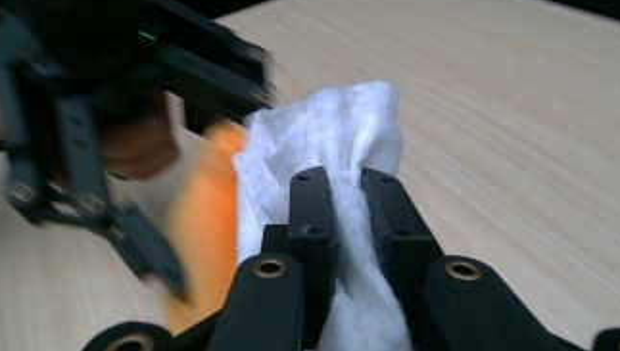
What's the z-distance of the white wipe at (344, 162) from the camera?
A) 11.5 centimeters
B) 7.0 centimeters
A) 11.5 centimeters
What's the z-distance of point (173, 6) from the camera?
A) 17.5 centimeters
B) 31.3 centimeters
A) 17.5 centimeters
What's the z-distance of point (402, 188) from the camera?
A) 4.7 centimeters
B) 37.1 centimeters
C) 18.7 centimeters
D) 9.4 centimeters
D) 9.4 centimeters
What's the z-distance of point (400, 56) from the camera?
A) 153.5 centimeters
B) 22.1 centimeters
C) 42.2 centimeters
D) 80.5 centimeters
C) 42.2 centimeters
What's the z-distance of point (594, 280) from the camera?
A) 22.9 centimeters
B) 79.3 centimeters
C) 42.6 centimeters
A) 22.9 centimeters
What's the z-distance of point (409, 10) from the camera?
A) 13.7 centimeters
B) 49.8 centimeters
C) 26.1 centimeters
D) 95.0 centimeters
B) 49.8 centimeters
